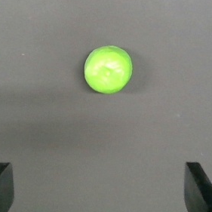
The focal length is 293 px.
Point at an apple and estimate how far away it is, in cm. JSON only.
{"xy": [108, 69], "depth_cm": 44.1}
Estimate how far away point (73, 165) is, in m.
0.541
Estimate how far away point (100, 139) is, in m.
0.531
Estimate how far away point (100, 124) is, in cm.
52.6
